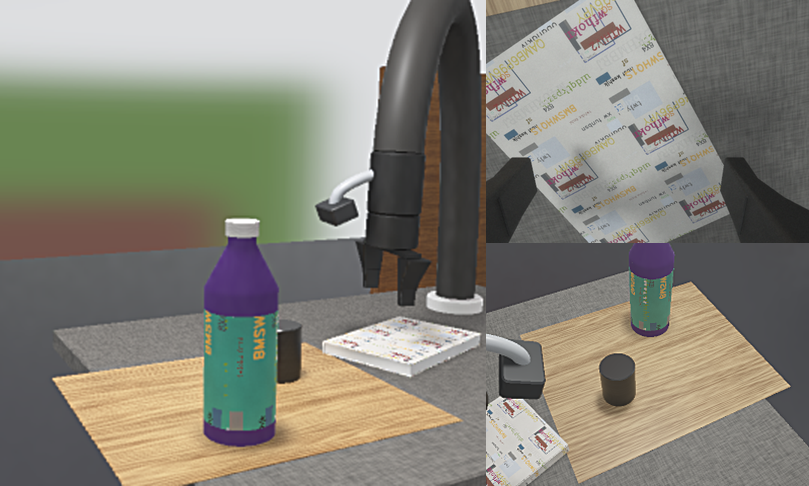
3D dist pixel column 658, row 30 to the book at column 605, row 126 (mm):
73
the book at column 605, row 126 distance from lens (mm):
168
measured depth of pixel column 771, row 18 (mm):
161
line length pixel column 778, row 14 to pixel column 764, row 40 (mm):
17
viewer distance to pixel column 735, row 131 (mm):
191
